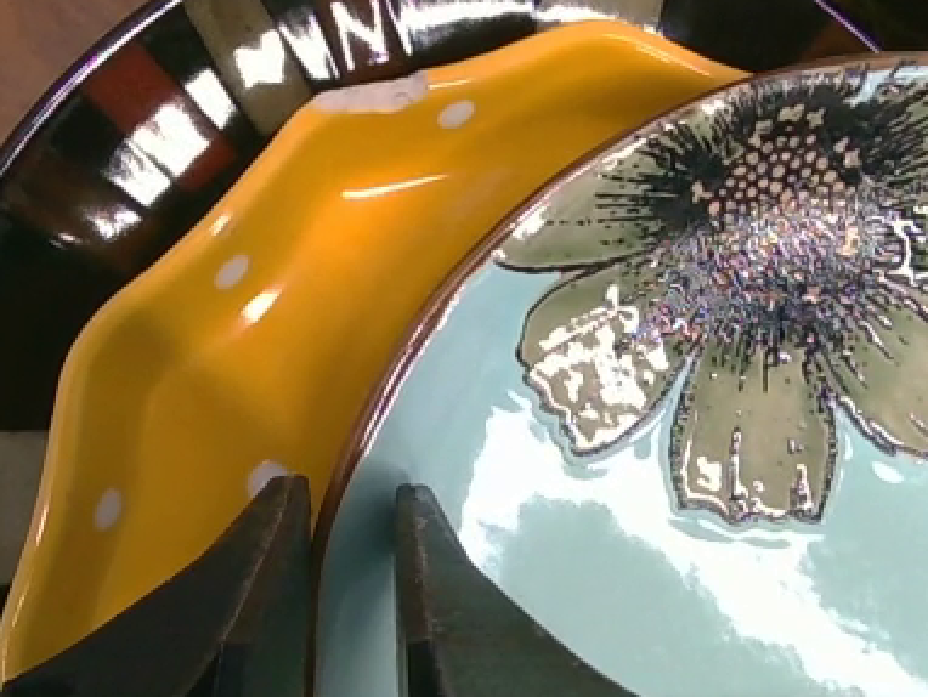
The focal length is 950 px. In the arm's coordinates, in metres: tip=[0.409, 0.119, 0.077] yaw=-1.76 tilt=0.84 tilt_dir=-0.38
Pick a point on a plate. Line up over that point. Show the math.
Plate: at (795, 428)
Where the gripper would land: (352, 506)
Gap right in the picture ≈ 0.075 m
Gap up in the picture ≈ 0.011 m
Picture right, in the arm's axes = (cos(yaw), sin(yaw)) = (cos(-1.76), sin(-1.76)) = (-0.188, -0.982)
Picture up, in the arm's axes = (-sin(yaw), cos(yaw)) = (0.982, -0.188)
Move = gap right × picture right + gap up × picture up = 0.075 × (-0.188, -0.982) + 0.011 × (0.982, -0.188) = (-0.003, -0.076) m
Goal = tip + move = (0.409, 0.119) + (-0.003, -0.076) = (0.406, 0.043) m
Distance to move = √((-0.003)² + (-0.076)²) = 0.076 m
Already lined up (within 0.02 m)? 0.076 ≥ 0.02, so no
